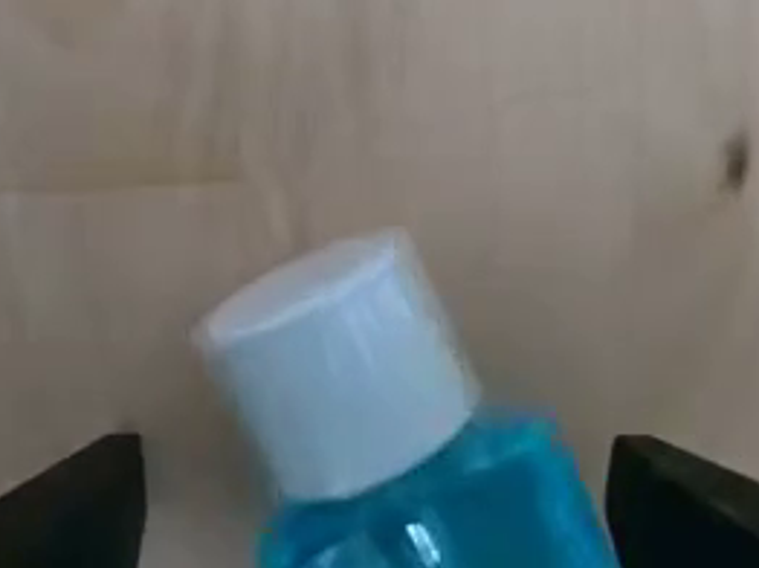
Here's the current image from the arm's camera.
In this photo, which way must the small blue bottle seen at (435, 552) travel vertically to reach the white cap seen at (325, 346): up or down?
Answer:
up
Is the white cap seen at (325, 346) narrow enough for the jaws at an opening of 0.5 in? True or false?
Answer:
False
